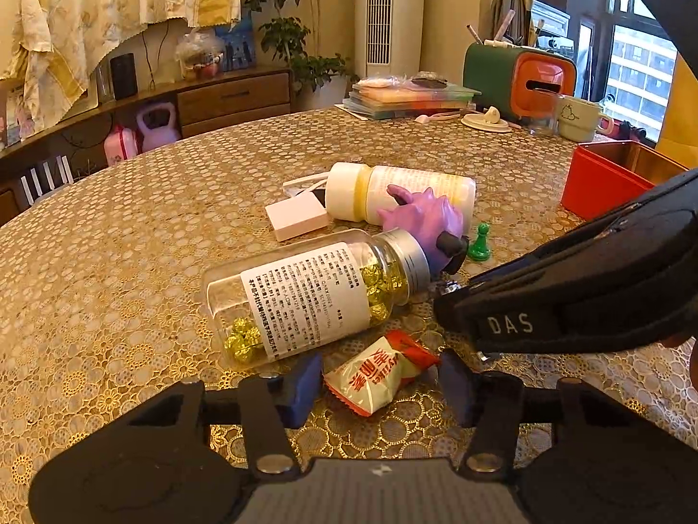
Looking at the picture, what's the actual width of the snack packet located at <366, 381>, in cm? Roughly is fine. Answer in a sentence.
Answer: A grasp on the snack packet located at <366, 381> requires a jaw opening of about 2 cm.
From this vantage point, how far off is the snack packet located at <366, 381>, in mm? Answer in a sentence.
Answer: The estimated depth of the snack packet located at <366, 381> from the camera is 148 mm.
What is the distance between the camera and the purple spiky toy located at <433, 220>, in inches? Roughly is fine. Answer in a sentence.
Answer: The purple spiky toy located at <433, 220> has a depth from the camera of 8 in.
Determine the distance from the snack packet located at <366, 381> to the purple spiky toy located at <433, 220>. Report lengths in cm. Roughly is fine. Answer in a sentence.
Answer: Going straight from the snack packet located at <366, 381> to the purple spiky toy located at <433, 220> covers 10 cm.
